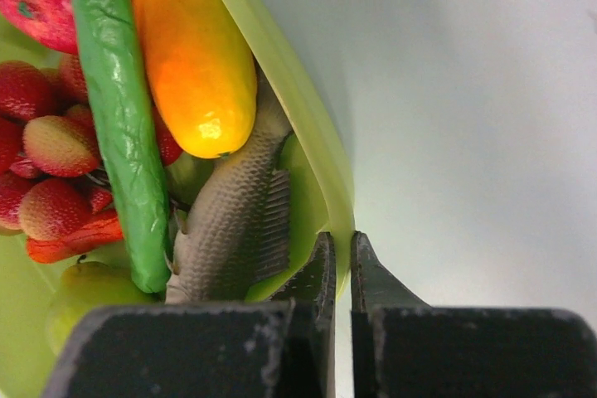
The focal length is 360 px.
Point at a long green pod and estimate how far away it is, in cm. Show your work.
Location: (108, 41)
Edge pixels: (100, 149), (154, 138)
Span in the image = sqrt((154 - 100)^2 + (149 - 138)^2) = 55 px
True span: about 2.4 cm
Distance = focal length * true span / span in the image = 360 * 2.4 / 55 = 15.7 cm
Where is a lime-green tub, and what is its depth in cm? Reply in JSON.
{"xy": [25, 279], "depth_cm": 22.9}
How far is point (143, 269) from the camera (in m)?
0.183
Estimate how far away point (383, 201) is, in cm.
21.6
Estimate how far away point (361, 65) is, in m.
0.201
